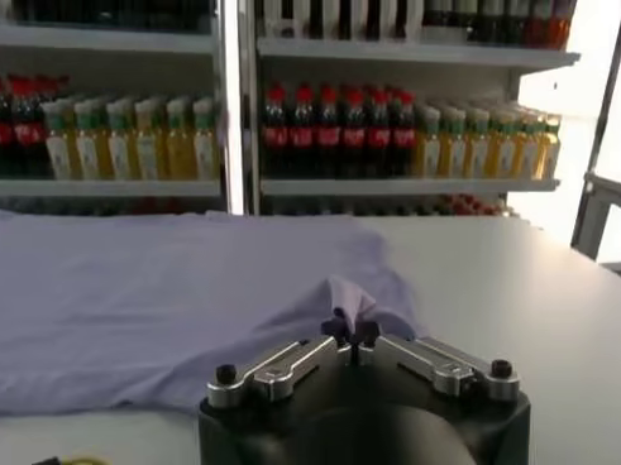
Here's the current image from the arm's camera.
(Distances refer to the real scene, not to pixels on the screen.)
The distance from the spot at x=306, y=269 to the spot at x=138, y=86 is 3.9 feet.
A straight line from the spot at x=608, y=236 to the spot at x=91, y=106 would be 7.8 feet long.
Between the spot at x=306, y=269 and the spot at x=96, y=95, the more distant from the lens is the spot at x=96, y=95.
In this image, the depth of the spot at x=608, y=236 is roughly 6.9 feet.
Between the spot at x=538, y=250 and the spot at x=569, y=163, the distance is 5.1 feet.
